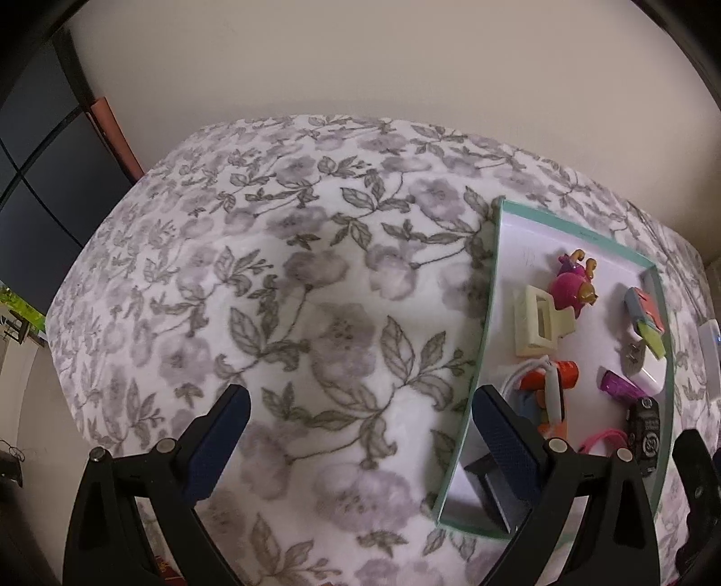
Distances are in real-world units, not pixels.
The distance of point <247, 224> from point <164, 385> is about 21.2 centimeters.
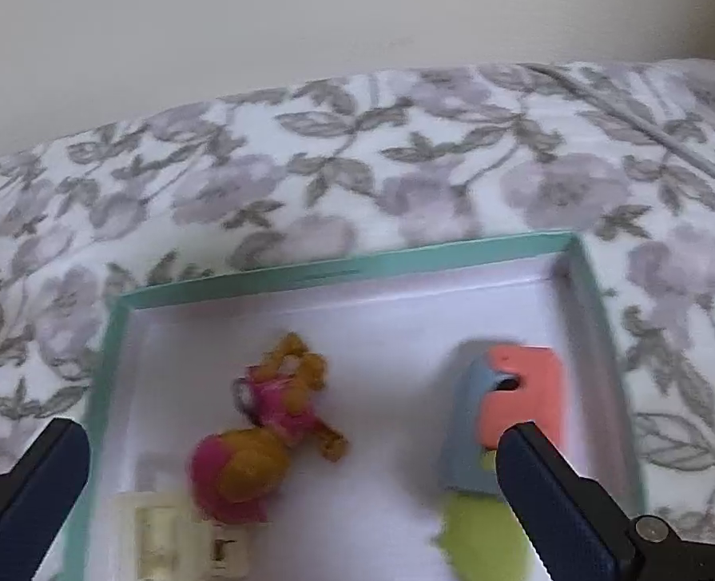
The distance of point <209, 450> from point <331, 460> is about 4.9 centimeters.
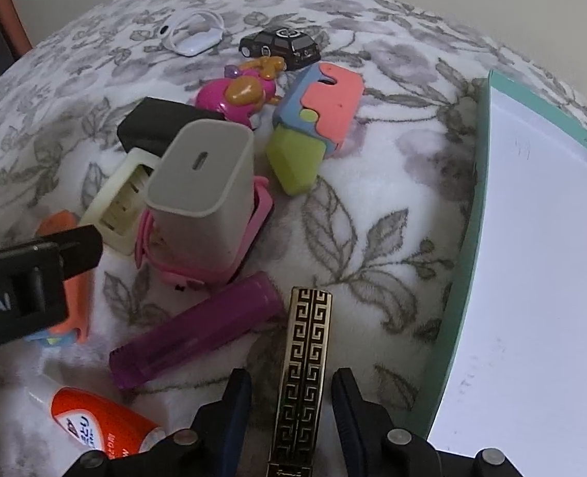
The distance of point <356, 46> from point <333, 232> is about 20.0 centimeters.
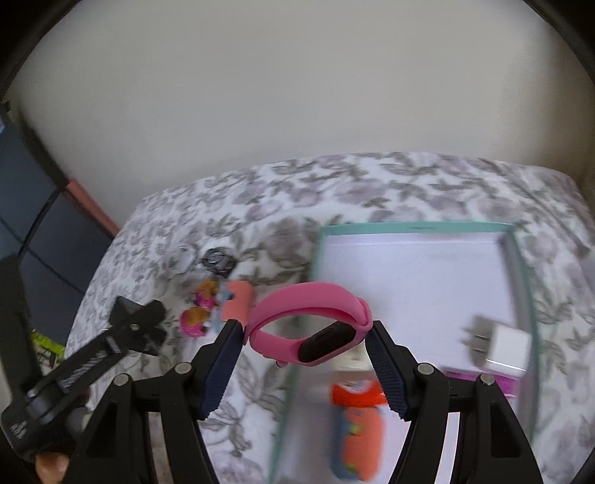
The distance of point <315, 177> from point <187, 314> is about 28.8 centimeters.
